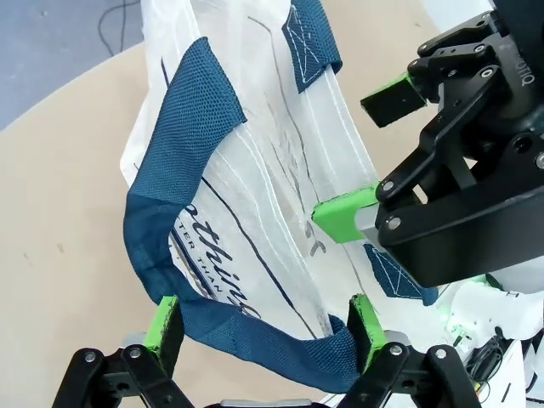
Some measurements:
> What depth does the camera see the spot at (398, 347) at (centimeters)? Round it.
9 centimetres
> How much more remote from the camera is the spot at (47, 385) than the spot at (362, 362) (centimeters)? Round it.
20 centimetres
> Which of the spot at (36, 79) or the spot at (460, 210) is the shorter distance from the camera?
the spot at (460, 210)
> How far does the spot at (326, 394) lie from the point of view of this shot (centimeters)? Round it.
42 centimetres
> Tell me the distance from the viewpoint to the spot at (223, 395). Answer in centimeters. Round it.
38 centimetres
